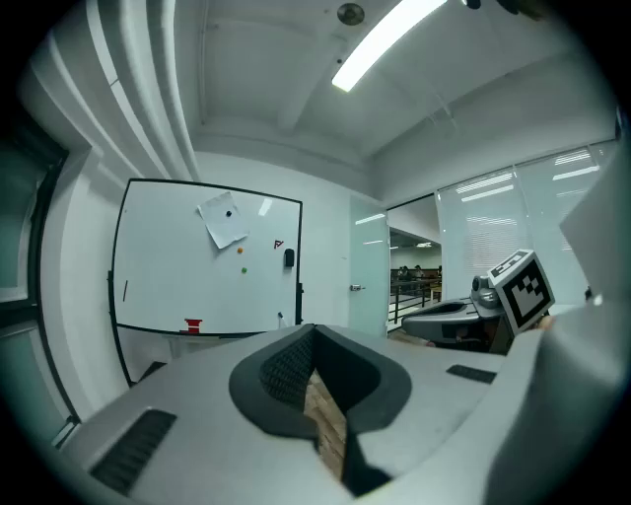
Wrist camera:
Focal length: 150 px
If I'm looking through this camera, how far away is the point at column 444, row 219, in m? Roughly 1.65 metres
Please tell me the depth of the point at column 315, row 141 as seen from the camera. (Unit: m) Roughly 2.15 metres
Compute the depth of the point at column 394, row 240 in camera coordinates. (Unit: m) Roughly 2.92 metres
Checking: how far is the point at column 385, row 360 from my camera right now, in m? Roughly 0.06 metres
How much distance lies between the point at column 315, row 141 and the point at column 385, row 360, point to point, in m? Roughly 2.83 metres
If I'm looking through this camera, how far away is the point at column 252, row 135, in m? Roughly 1.69 metres
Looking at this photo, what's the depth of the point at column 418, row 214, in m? Roughly 2.21 metres
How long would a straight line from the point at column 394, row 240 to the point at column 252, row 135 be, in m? Roughly 3.16 metres
